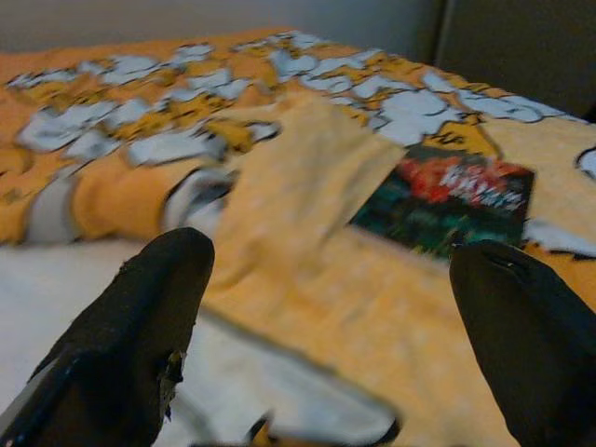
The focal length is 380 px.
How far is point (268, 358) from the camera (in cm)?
26.3
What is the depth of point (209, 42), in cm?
104.4
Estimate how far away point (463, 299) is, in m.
0.096
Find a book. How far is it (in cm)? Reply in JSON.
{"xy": [441, 199], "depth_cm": 37.7}
